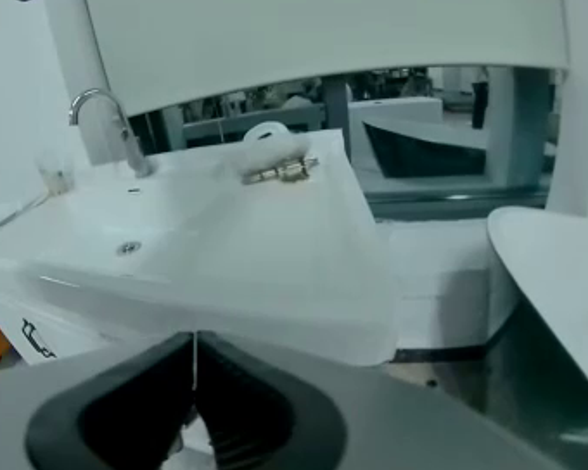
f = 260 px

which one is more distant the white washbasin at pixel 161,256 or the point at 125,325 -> the white washbasin at pixel 161,256
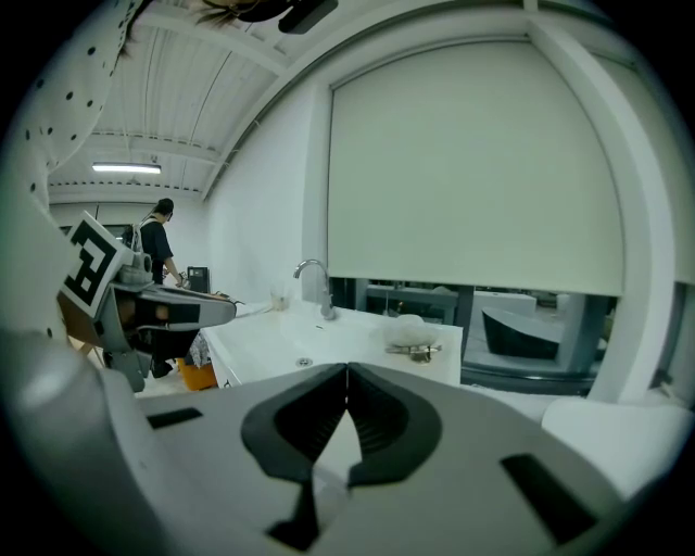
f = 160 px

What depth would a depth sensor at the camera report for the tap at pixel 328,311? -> 65.2 centimeters
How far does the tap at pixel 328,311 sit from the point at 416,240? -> 48.5 centimeters
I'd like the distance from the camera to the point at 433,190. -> 61.6 centimeters
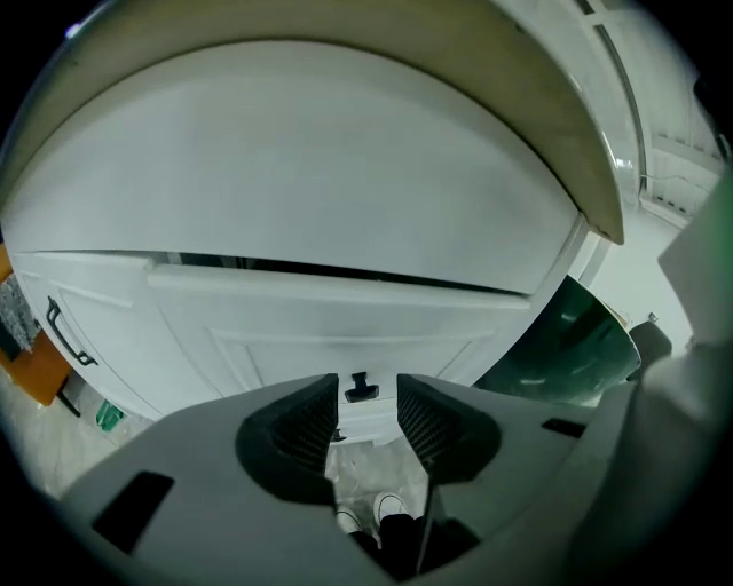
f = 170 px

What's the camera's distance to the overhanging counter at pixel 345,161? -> 5.4 centimeters
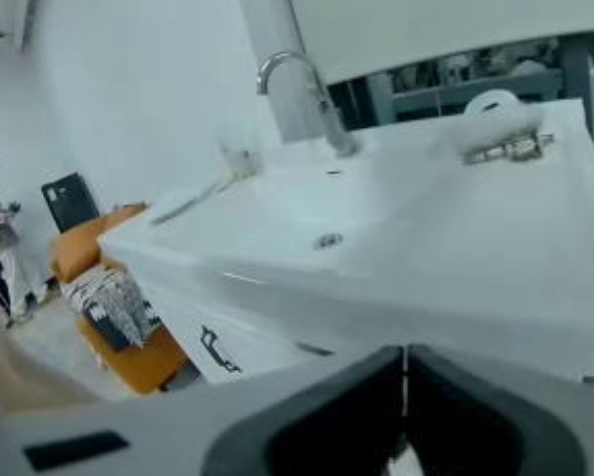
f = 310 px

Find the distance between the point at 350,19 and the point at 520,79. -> 76.0 centimeters
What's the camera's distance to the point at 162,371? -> 121.1 centimeters
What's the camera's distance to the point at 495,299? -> 17.2 centimeters
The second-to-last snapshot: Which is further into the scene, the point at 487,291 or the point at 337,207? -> the point at 487,291
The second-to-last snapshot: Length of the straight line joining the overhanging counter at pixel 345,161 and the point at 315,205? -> 2.0 centimeters
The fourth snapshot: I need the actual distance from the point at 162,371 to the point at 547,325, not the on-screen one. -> 133.4 centimeters
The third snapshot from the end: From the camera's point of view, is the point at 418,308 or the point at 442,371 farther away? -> the point at 418,308
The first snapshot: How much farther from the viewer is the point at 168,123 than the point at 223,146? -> 49.0 centimeters
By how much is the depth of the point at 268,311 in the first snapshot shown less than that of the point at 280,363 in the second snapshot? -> 29.3 centimeters
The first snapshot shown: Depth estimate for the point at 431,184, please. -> 119.1 centimeters
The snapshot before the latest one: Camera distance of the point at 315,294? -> 9.0 centimeters
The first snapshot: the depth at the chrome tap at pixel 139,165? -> 55.4 centimeters
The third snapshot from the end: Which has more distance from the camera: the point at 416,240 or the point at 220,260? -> the point at 220,260
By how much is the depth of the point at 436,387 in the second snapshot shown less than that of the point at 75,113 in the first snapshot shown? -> 33.8 centimeters
